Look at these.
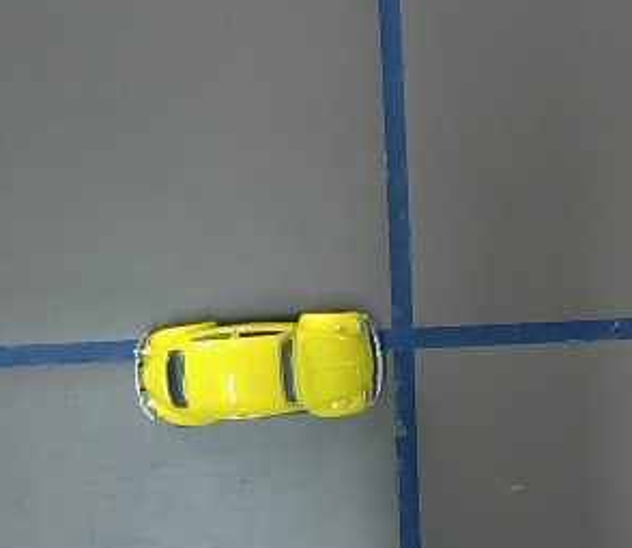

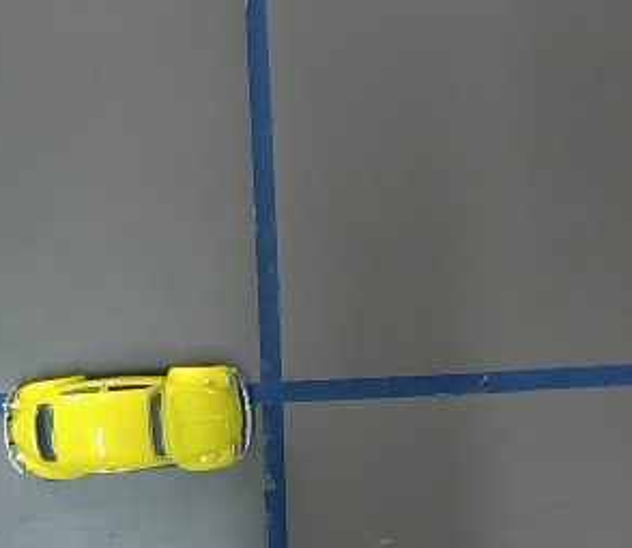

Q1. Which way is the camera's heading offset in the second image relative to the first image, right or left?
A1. right

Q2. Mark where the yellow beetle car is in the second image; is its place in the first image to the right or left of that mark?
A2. right

